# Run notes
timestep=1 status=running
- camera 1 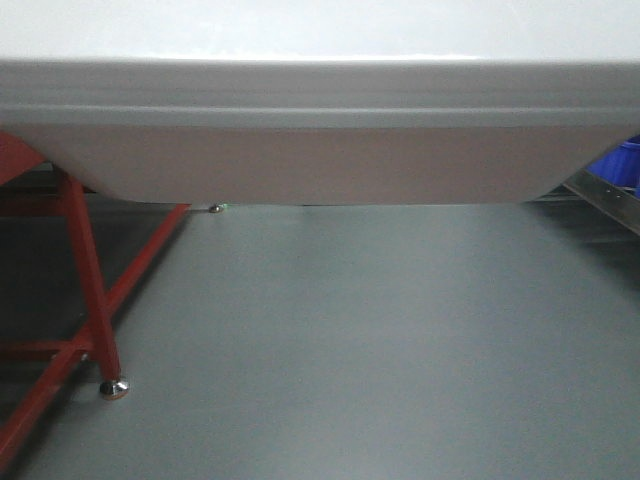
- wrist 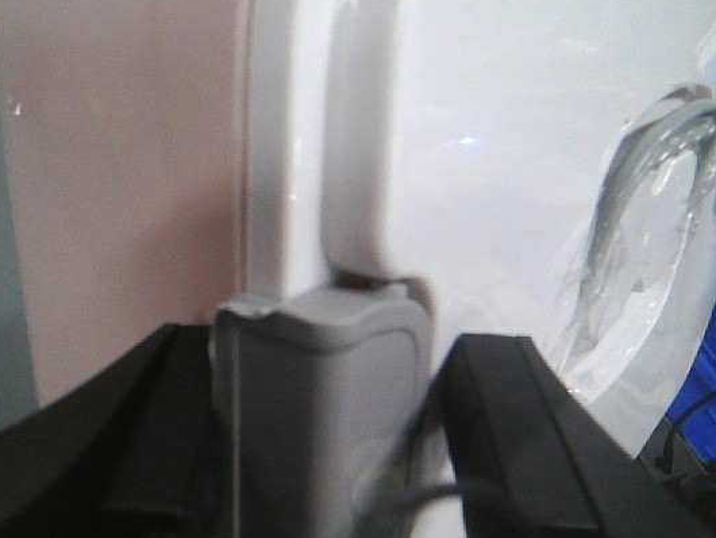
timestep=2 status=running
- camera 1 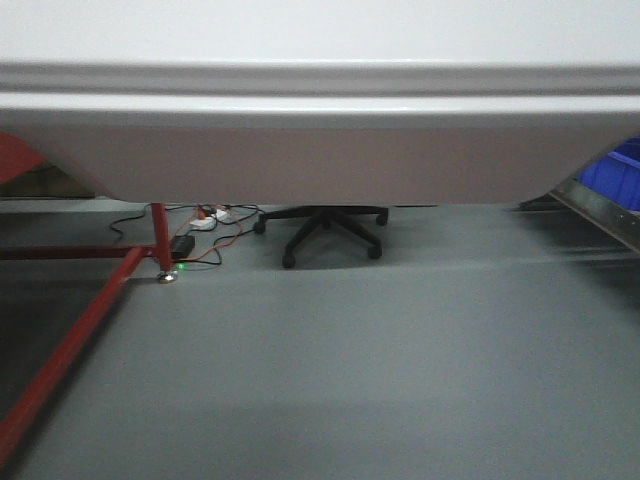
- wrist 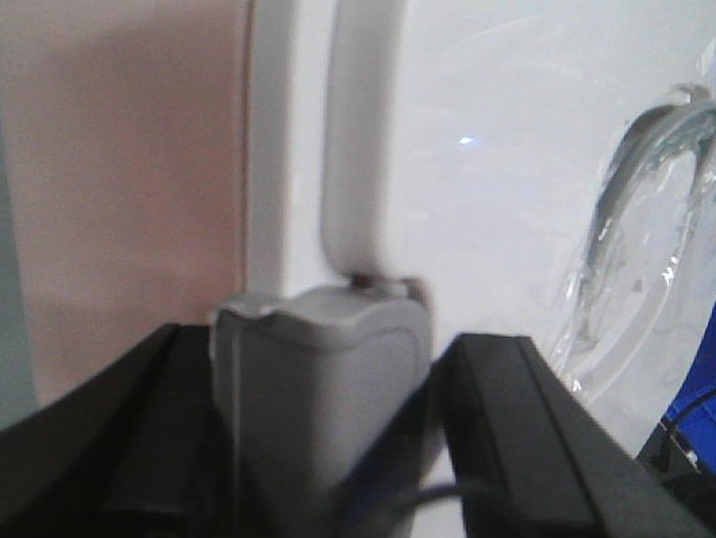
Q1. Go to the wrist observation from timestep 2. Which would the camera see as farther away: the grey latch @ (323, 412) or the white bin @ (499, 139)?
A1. the white bin

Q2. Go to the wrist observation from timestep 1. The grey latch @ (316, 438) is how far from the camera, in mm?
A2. about 93 millimeters

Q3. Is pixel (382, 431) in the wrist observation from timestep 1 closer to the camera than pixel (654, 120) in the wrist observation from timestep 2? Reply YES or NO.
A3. YES

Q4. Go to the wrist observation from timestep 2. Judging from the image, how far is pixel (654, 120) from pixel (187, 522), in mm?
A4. about 181 millimeters

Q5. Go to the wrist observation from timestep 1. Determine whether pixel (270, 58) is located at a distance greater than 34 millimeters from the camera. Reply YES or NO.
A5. YES

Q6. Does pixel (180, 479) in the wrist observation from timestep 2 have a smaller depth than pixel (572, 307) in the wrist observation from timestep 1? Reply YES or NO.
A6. YES

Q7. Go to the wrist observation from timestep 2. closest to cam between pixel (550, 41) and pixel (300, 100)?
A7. pixel (300, 100)

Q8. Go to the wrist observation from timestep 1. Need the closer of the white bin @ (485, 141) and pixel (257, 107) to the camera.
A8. pixel (257, 107)

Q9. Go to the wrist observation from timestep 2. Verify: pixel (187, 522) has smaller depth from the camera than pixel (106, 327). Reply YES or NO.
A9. YES

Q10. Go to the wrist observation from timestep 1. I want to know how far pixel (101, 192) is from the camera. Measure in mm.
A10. about 115 millimeters

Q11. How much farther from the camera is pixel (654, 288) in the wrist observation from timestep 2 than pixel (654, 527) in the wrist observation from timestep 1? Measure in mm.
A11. 219 millimeters

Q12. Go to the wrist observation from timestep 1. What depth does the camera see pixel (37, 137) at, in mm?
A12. about 120 millimeters

